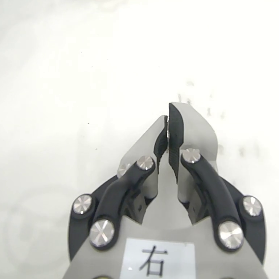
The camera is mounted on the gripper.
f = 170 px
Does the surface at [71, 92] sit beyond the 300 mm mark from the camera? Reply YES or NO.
NO.
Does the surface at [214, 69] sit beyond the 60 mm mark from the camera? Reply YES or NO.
YES.
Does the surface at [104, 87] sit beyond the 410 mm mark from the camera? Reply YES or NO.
NO.
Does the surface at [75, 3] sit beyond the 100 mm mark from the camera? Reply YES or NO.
YES.
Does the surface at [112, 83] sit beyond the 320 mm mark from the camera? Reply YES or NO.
NO.
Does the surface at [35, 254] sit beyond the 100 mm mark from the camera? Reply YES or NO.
YES.
